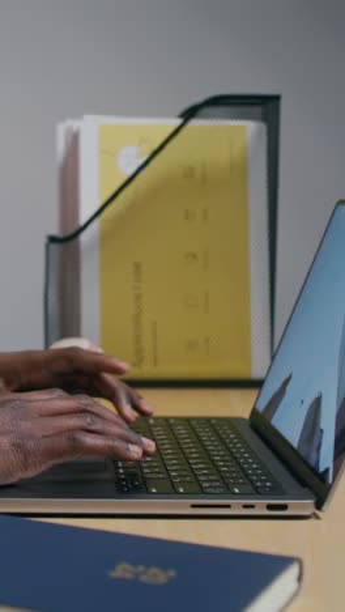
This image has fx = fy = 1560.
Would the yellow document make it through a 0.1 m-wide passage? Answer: No.
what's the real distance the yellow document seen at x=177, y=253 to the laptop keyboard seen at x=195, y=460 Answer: 0.47 m.
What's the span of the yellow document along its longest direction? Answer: 0.28 m.
